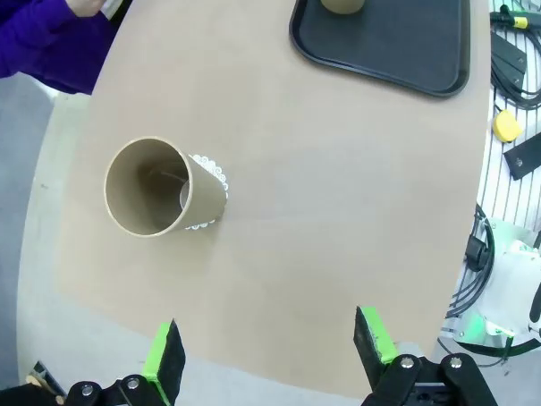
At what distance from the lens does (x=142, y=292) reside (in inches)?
16.09

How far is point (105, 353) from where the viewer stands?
1288mm

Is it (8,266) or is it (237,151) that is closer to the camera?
(237,151)

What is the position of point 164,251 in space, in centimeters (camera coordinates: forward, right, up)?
(40.8, -13.9, -6.3)

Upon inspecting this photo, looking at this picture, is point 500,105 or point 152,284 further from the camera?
point 500,105

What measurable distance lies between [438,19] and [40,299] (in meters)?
1.91

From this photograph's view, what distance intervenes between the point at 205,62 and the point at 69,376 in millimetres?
1725

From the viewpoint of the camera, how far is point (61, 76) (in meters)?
0.57

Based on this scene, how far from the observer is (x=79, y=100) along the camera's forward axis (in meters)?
1.39

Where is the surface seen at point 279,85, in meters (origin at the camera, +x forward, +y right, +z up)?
(0.406, 0.012, 0.154)

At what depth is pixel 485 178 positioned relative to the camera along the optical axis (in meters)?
0.52

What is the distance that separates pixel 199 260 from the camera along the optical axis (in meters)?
0.41

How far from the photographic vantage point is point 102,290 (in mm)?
412

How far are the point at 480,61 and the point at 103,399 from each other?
555 millimetres

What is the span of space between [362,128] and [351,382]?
34.0cm

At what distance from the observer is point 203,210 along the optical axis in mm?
330

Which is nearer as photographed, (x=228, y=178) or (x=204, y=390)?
(x=228, y=178)

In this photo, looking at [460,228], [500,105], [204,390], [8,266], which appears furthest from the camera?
[8,266]

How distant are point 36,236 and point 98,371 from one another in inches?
29.92

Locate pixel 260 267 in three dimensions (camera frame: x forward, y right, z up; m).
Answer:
(0.400, -0.012, -0.081)

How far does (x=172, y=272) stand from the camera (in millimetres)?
407

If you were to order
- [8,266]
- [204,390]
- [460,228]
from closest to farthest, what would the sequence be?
[460,228]
[204,390]
[8,266]

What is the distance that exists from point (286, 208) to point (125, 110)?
267mm
